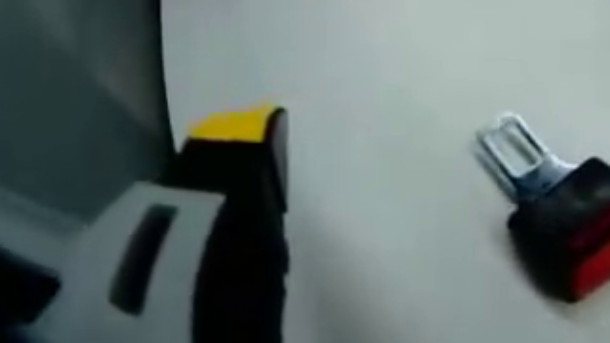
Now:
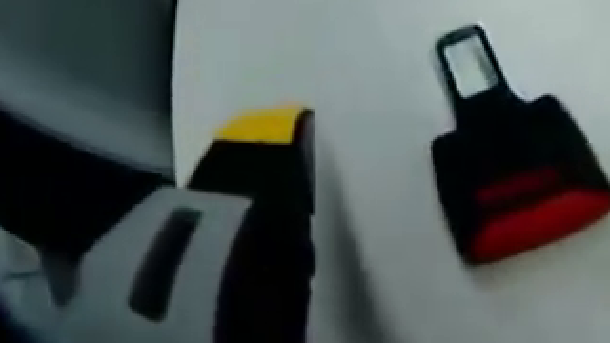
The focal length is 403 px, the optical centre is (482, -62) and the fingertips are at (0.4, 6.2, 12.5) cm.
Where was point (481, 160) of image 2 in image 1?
[558, 217]
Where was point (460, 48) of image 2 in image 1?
[499, 137]
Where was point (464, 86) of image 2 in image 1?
[513, 168]
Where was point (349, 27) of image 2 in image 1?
[379, 135]
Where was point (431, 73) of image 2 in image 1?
[474, 162]
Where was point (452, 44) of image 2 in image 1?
[491, 134]
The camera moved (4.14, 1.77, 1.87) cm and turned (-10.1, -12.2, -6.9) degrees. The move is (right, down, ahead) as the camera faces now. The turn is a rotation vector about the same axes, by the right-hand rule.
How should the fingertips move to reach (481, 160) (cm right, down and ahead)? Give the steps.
Match in image 1: (558, 217)
Lens distortion: noticeable, but triangulation still works here
With the camera's turn undone = (558, 217) rotated by (10.1, 12.2, 6.9) degrees = (610, 145)
Shift in x = 610 − 481 = 129 px
Pixels from centre = 610 − 482 = 128 px
Depth = (focal length × move right − pixels from centre × move ahead) ÷ shift = (403 × 4.14 − 128 × 1.87) ÷ 129 = (1668.42 − 239.36) ÷ 129 = 1429.06 ÷ 129 = 11.1 cm
Right of the camera ≈ 0.0 cm
Down from the camera ≈ 6.9 cm
Offset = (right, down, depth) − fingertips = (0.0, 6.9, 11.1) − (0.4, 6.2, 12.5) = (-0.4, 0.7, -1.4) cm
Would the fingertips close on that exact spot? yes
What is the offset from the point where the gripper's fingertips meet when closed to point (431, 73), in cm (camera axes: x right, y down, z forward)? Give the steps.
Match in image 1: (474, 162)
Lens distortion: noticeable, but triangulation still works here
With the camera's turn undone = (474, 162) rotated by (10.1, 12.2, 6.9) degrees = (537, 81)
Shift in x = 537 − 431 = 106 px
Pixels from centre = 537 − 482 = 55 px
Depth = (focal length × move right − pixels from centre × move ahead) ÷ shift = (403 × 4.14 − 55 × 1.87) ÷ 106 = (1668.42 − 102.85) ÷ 106 = 1565.57 ÷ 106 = 14.8 cm
Right of the camera ≈ -2.0 cm
Down from the camera ≈ 5.2 cm
Offset = (right, down, depth) − fingertips = (-2.0, 5.2, 14.8) − (0.4, 6.2, 12.5) = (-2.4, -1.0, 2.3) cm
Would the fingertips close on that exact spot? no
